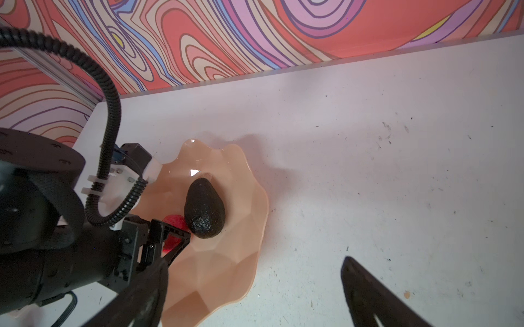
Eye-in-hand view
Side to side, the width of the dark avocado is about six centimetres.
